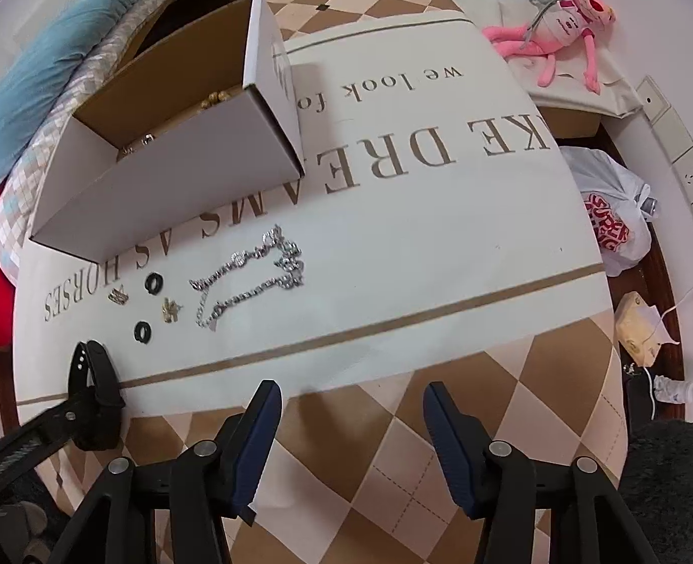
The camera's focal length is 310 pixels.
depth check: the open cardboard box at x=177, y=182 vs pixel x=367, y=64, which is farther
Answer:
I'd go with pixel x=367, y=64.
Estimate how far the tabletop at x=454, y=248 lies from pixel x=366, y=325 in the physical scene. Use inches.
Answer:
Close to 2.2 in.
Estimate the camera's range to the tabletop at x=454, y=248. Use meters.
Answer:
0.144 m or so.
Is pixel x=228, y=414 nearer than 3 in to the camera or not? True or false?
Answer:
False
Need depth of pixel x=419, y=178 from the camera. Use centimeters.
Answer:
15.6 cm, roughly.
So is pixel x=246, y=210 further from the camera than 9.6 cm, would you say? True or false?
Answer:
True
